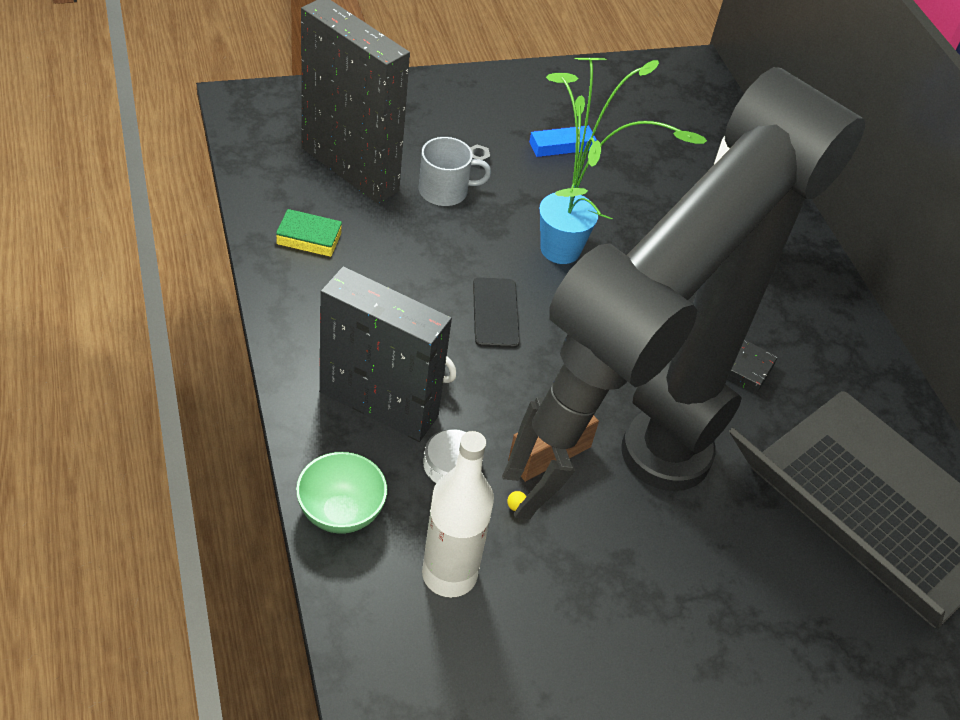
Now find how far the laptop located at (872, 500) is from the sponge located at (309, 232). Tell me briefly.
Best guess: 0.98 m.

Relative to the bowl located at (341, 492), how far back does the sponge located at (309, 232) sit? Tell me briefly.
0.30 m behind.

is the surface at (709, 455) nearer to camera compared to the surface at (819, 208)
yes

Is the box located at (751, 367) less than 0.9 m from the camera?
no

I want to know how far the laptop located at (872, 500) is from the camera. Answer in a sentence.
I'd say 1.77 m.

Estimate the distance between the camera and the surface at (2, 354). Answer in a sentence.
It's roughly 2.89 m from the lens.

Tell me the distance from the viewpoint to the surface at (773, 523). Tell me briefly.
1.74 m from the camera.

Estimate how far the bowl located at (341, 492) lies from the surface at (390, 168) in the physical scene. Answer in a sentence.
I'd say 0.63 m.

